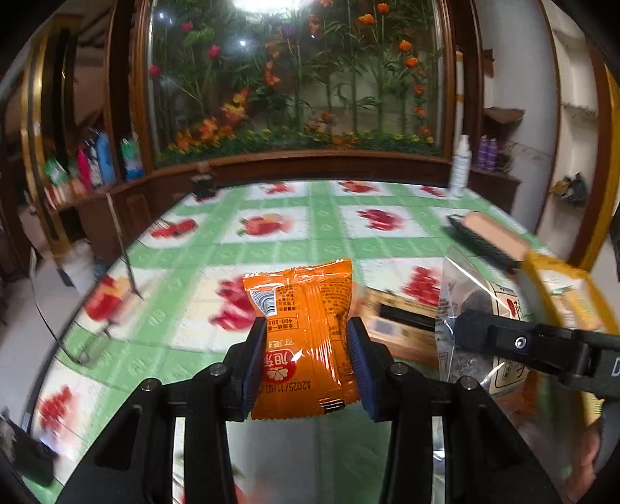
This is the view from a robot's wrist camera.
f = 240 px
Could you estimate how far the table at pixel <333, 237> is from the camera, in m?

0.363 m

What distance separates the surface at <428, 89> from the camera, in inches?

40.7 in

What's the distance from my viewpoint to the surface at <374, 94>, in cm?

107.7 cm

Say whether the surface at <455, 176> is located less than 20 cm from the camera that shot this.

no

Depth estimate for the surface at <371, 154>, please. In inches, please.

45.8 in

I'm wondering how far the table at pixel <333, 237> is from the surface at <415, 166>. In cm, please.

115.0 cm

